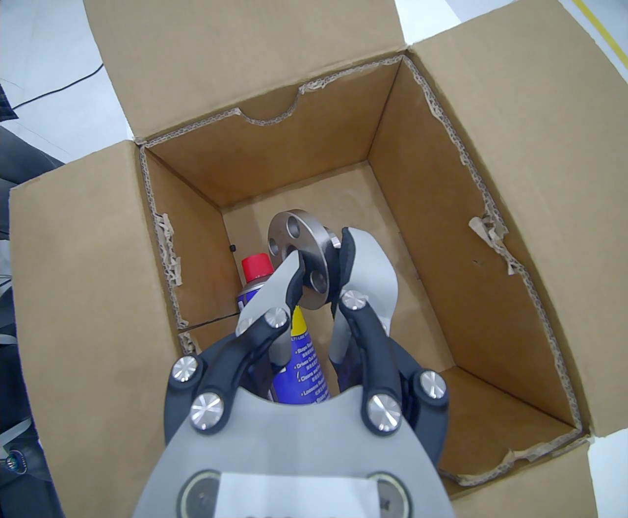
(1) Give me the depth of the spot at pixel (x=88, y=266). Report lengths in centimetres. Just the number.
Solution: 15.7
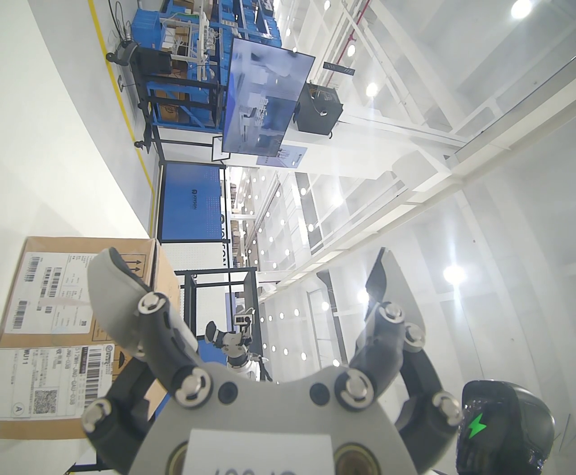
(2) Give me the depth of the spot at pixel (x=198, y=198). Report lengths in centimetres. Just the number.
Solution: 368.3
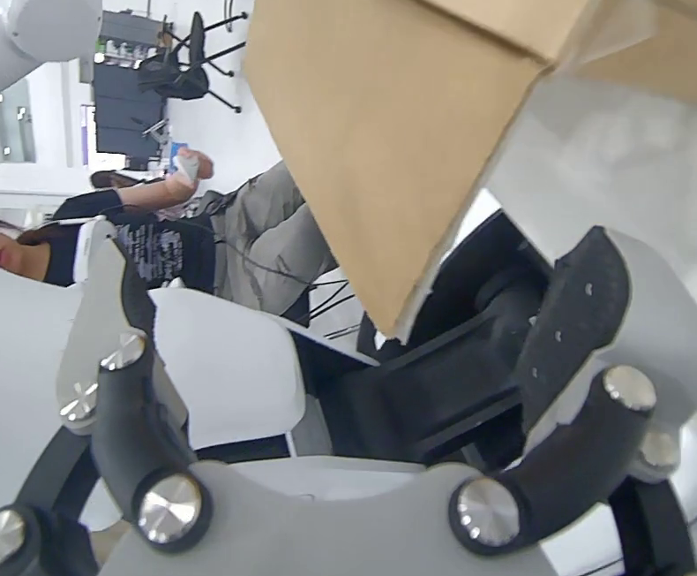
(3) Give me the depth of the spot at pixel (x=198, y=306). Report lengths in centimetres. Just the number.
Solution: 46.9
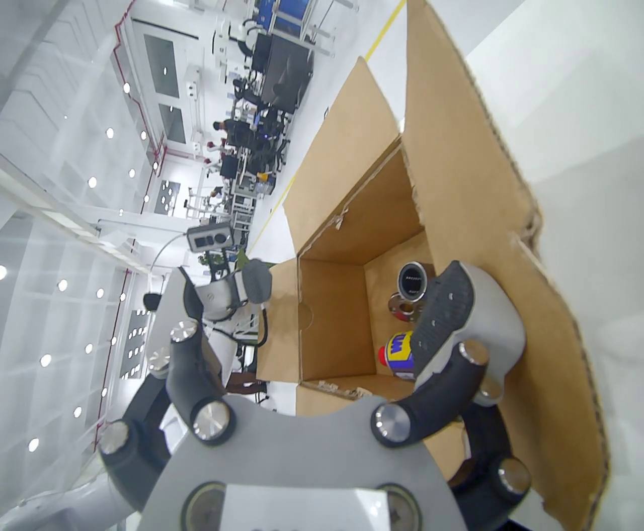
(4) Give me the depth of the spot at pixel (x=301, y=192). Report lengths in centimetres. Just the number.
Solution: 43.8
